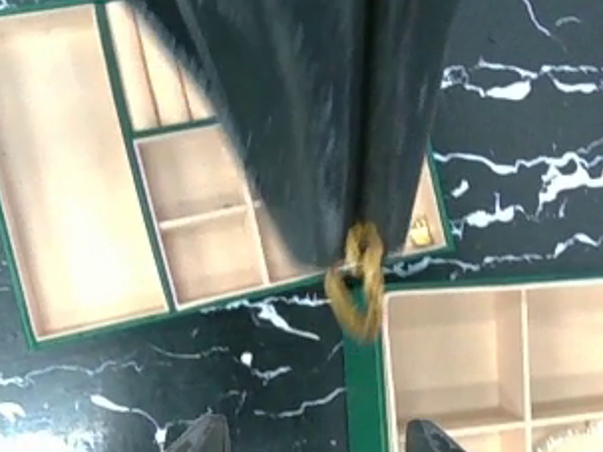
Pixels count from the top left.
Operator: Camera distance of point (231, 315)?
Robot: 39.8 cm
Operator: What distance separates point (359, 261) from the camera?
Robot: 11.0 cm
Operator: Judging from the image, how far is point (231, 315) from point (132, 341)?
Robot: 5.1 cm
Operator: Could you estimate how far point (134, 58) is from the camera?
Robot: 38.6 cm
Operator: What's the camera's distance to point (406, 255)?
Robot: 40.7 cm
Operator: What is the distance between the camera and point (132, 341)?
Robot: 38.6 cm
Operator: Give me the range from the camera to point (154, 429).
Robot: 38.3 cm
